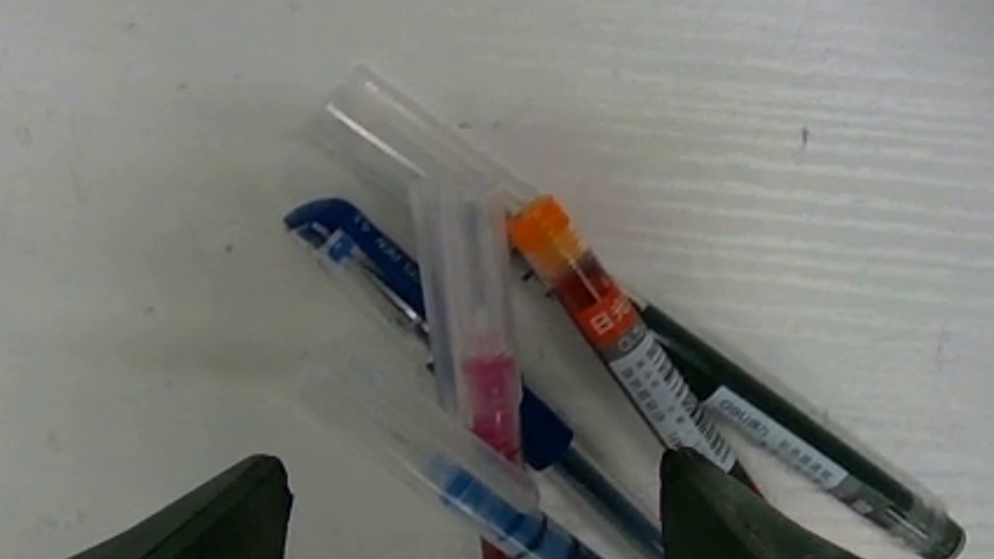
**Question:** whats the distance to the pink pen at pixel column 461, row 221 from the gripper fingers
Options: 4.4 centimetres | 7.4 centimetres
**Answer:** 4.4 centimetres

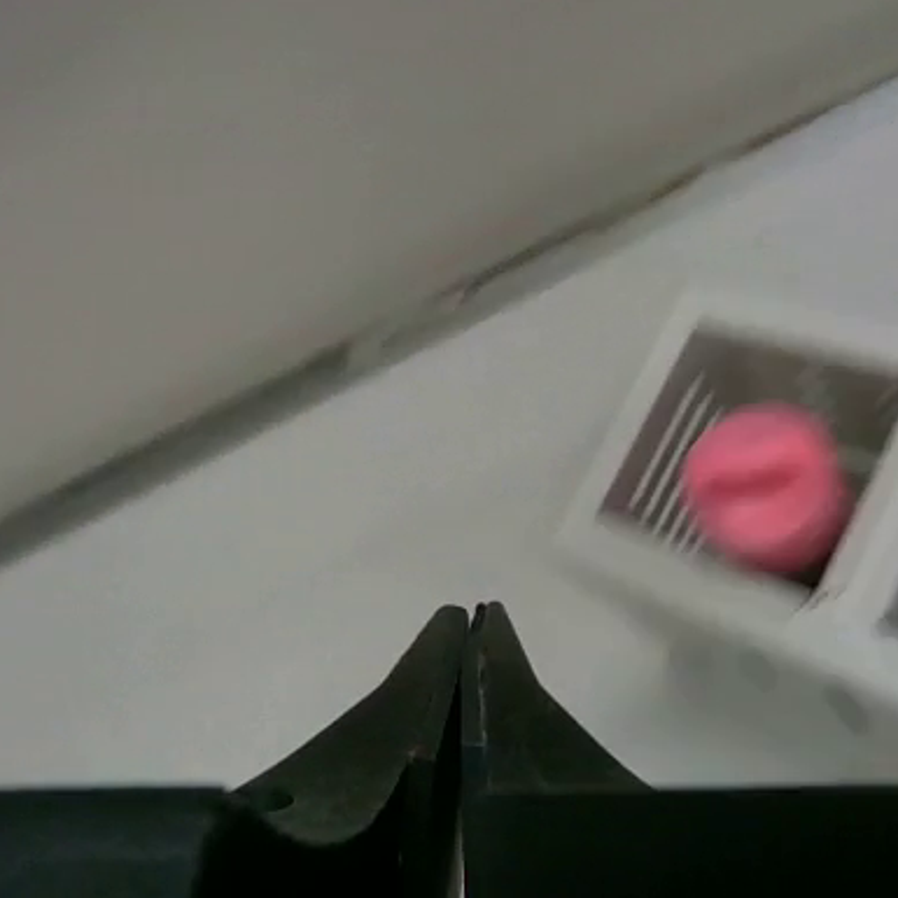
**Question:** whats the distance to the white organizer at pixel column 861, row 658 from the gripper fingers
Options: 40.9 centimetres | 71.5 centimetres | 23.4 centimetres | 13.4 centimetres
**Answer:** 13.4 centimetres

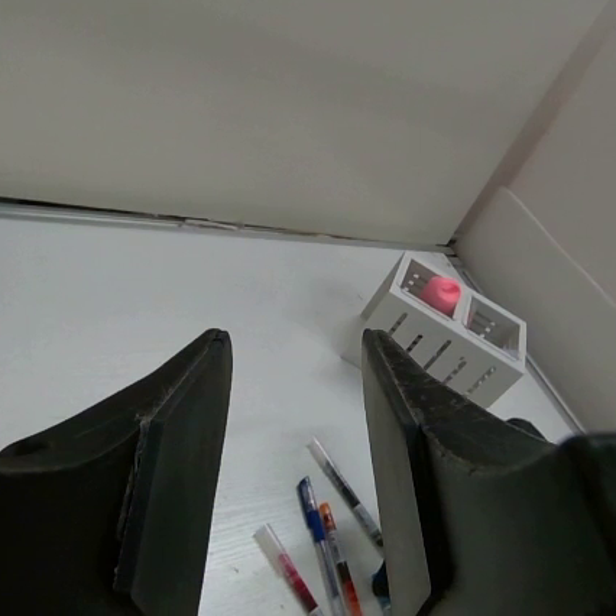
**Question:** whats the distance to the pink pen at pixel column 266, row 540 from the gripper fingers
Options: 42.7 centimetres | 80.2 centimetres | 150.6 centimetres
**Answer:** 42.7 centimetres

